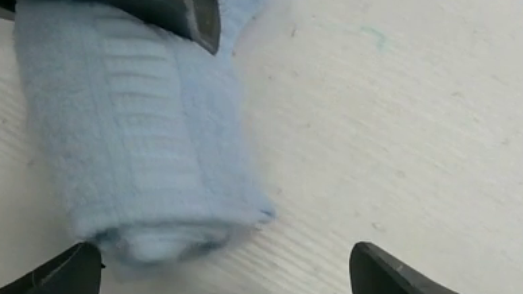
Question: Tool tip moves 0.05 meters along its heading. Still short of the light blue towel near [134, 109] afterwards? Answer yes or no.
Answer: No

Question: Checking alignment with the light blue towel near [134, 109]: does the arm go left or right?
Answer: Left

